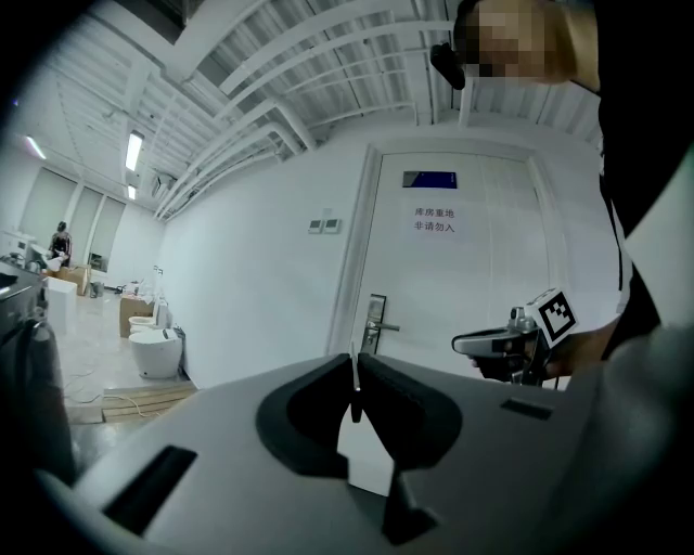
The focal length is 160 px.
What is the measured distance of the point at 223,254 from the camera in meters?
1.292

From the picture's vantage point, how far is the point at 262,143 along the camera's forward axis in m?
1.242

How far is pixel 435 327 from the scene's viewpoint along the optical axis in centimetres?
61.7

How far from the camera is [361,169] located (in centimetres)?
87.9

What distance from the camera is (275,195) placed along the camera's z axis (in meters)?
1.160

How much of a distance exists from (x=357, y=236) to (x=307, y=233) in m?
0.329

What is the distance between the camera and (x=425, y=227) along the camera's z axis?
71.2 cm

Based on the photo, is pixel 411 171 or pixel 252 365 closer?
pixel 411 171

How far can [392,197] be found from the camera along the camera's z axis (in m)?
0.803

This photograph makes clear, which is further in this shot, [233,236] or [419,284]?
[233,236]

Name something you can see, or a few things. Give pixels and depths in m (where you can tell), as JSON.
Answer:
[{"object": "lock", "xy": [374, 324], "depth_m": 0.708}, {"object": "key", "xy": [355, 387]}]

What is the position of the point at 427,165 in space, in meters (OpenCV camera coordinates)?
(0.439, -0.624, 0.763)

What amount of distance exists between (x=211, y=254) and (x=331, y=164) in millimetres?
1460

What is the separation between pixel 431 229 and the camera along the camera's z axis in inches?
27.58

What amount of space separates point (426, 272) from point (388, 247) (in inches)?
8.30

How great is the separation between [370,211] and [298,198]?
54.7 centimetres

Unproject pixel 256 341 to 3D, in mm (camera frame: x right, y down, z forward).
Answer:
(-605, 429, 943)

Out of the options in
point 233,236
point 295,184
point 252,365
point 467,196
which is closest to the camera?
point 467,196
